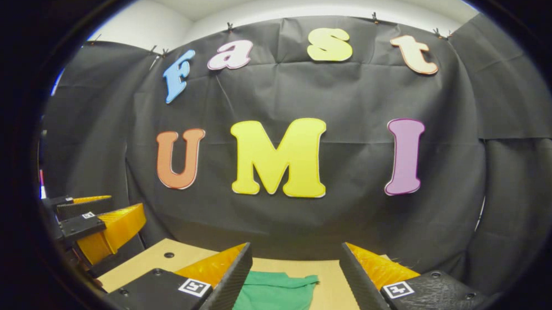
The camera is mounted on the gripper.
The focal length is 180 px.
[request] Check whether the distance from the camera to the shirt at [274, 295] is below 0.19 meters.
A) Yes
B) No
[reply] B
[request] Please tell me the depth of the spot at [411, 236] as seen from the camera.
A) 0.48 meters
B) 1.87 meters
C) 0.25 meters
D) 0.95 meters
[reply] A
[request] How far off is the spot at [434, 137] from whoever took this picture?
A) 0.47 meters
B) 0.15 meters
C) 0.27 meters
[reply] A
